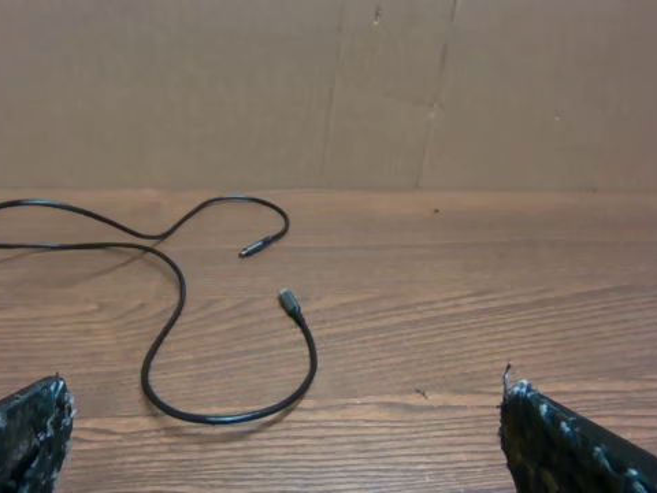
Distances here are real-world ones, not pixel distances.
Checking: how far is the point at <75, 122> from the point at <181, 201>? 16.2 centimetres or so.
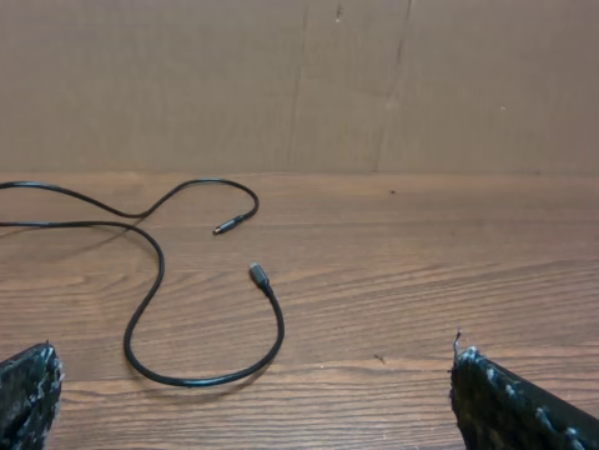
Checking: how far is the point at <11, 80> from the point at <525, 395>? 62.7 centimetres or so.
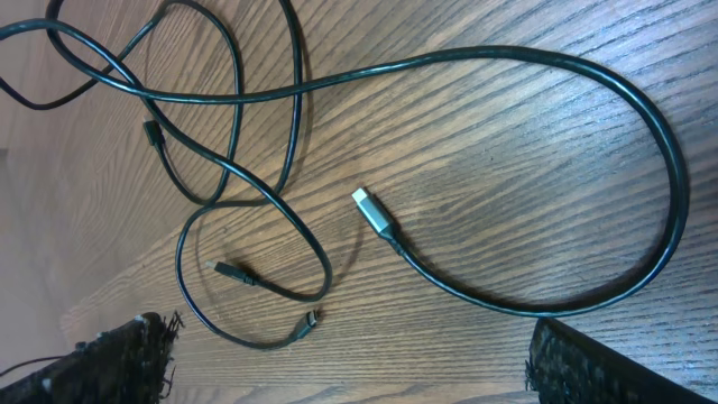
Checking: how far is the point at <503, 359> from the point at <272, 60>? 21.7 centimetres or so.
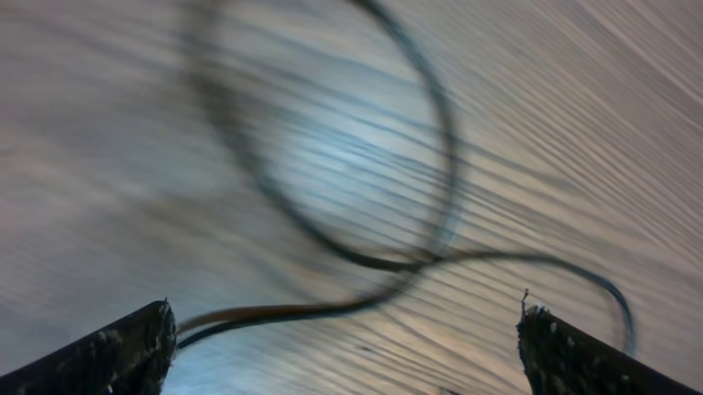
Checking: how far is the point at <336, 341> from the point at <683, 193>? 26.4 centimetres or so.
